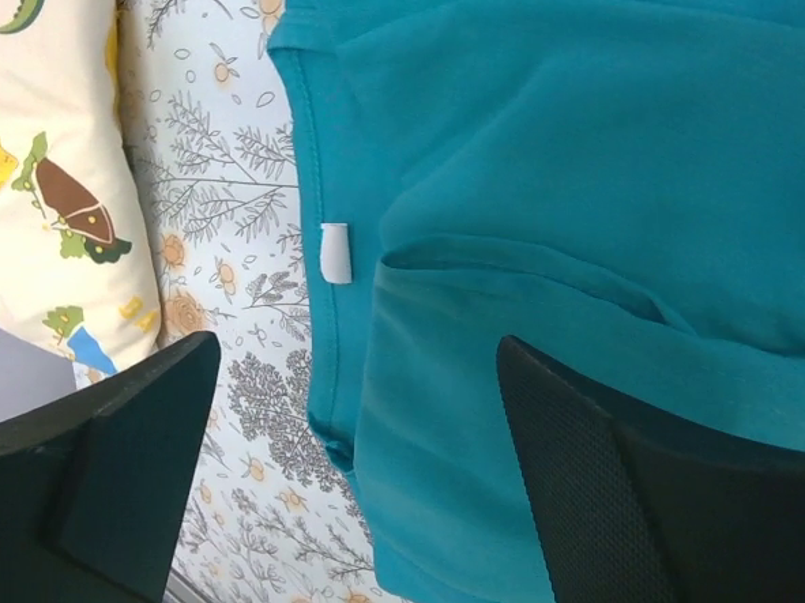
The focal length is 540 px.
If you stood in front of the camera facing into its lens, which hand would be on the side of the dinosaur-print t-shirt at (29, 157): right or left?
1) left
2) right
2
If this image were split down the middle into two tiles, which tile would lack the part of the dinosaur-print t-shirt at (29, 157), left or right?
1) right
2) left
1
